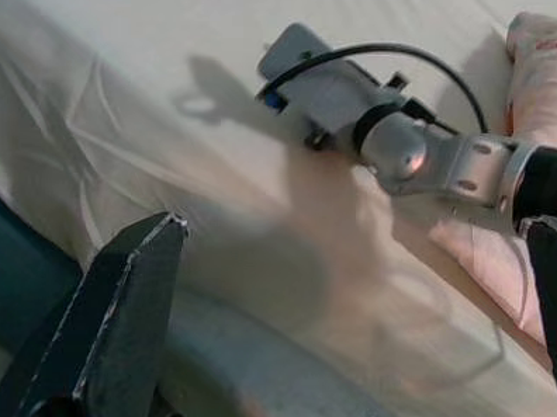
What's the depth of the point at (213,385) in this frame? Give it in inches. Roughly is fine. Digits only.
14
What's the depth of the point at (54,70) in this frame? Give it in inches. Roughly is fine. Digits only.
16
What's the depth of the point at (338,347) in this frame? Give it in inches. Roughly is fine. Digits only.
17
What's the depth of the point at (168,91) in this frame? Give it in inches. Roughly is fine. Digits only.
17
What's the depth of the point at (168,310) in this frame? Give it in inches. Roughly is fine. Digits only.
4
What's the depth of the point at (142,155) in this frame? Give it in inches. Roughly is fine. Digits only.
16
